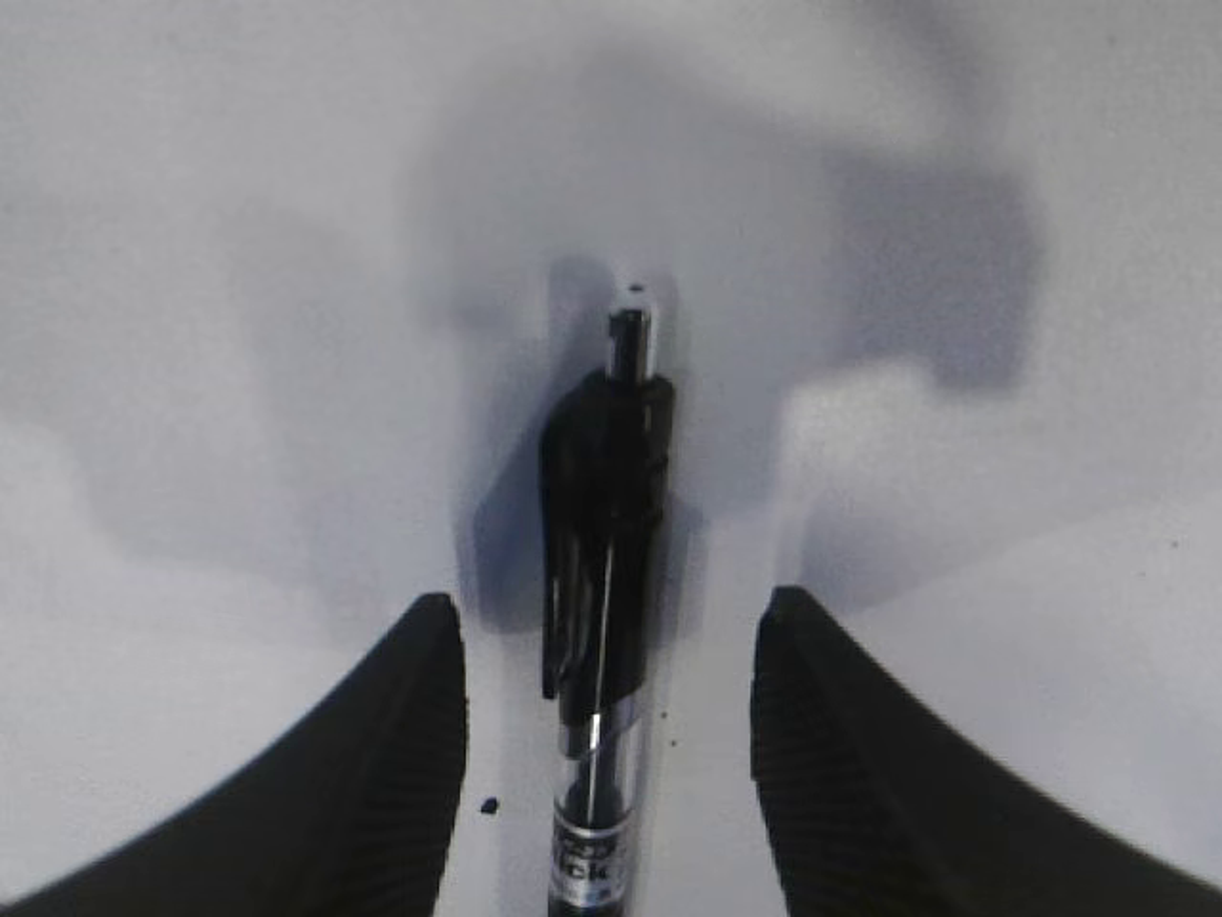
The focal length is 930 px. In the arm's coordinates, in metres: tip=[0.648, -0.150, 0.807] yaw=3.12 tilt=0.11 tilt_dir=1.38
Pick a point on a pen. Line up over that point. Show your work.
Pen: at (604, 444)
Spot straight below the gripper: (605, 619)
Error right in the picture ≈ -0.001 m
Error up in the picture ≈ 0.026 m
Picture right, in the arm's axes = (cos(yaw), sin(yaw)) = (cos(3.12), sin(3.12)) = (-1.000, 0.022)
Picture up, in the arm's axes = (-sin(yaw), cos(yaw)) = (-0.022, -1.000)
Move = error right * picture right + error up * picture up = -0.001 * (-1.000, 0.022) + 0.026 * (-0.022, -1.000) = (0.000, -0.026) m
Target = tip + move = (0.648, -0.150) + (0.000, -0.026) = (0.648, -0.176) m
Length of the move = sqrt(0.000^2 + (-0.026)^2) = 0.026 m
Already lined up (within 0.02 m)? 0.026 >= 0.02, so no
